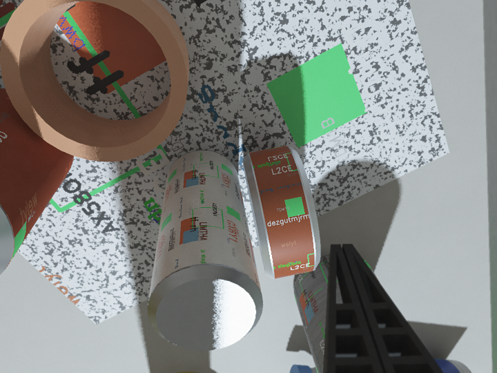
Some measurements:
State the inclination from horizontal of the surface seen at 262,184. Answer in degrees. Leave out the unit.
56
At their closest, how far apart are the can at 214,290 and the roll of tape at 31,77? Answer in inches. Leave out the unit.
1
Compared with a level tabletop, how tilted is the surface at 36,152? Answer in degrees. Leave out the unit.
90
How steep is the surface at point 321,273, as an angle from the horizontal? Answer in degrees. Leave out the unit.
90
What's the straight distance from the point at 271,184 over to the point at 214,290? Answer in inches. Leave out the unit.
3
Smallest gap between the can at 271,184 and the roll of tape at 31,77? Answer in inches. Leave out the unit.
2
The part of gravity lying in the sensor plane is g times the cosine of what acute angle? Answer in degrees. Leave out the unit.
61
